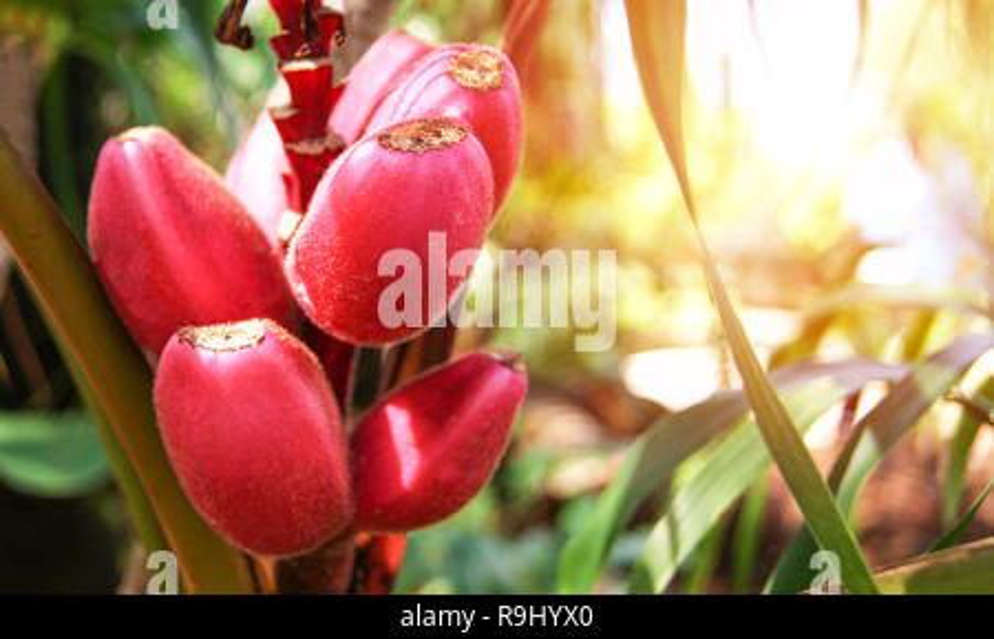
Q1. From the camera, how far is the point at (928, 385)?
A. 160 millimetres B. 441 millimetres C. 265 millimetres D. 733 millimetres
A1. B. 441 millimetres

Q2. What's the depth of the dried flower remnant on fruit at (423, 135) in this frame?
A. 803 millimetres B. 366 millimetres
A2. B. 366 millimetres

Q3. the camera and the cluster of pink bananas less than 900 millimetres apart?
A. Yes B. No
A3. A. Yes

Q4. 700 millimetres — is the pink velvet banana at (255, 436) closer than that to the camera?
A. Yes B. No
A4. A. Yes

